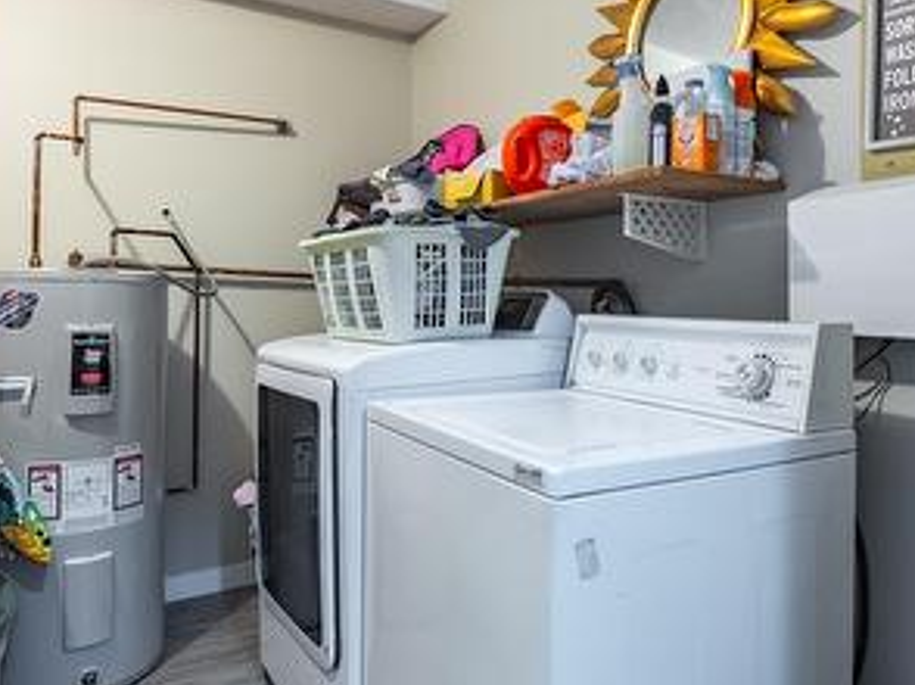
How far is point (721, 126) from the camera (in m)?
1.60
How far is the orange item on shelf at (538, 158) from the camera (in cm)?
205.5
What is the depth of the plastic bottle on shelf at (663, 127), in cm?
160.1
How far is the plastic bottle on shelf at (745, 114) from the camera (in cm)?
162.7
